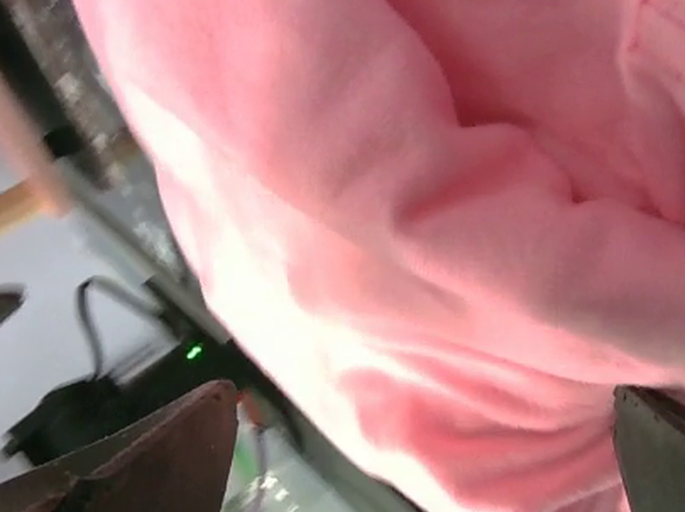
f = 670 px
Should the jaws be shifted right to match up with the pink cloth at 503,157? yes
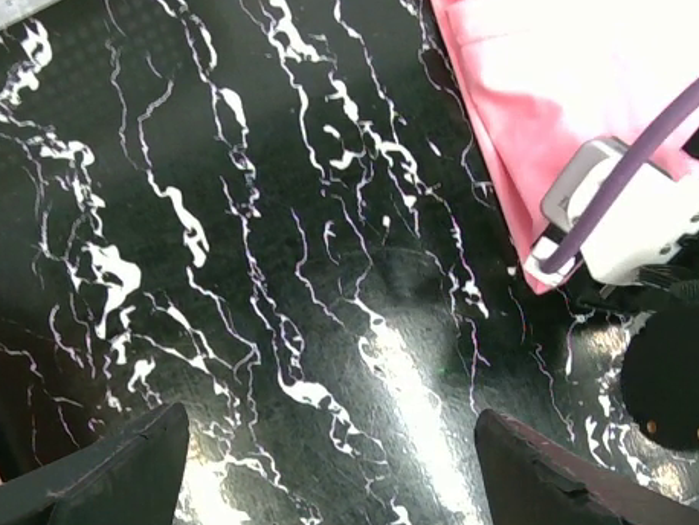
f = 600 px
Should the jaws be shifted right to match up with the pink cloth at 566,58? yes
